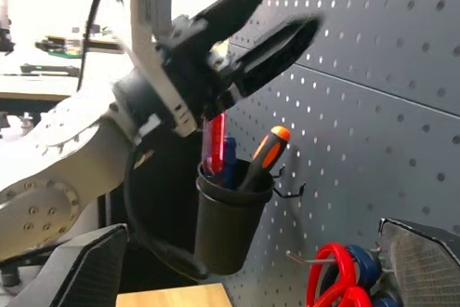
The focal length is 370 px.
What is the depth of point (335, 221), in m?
0.323
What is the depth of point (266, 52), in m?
0.244
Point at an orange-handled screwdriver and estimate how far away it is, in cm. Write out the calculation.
Location: (275, 141)
Edges: (254, 153), (273, 166)
Size in the image = sqrt((273 - 254)^2 + (166 - 153)^2) = 23 px
Physical size ≈ 2.3 cm
Depth = focal length * physical size / size in the image = 370 * 2.3 / 23 = 37.0 cm
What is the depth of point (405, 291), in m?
0.094
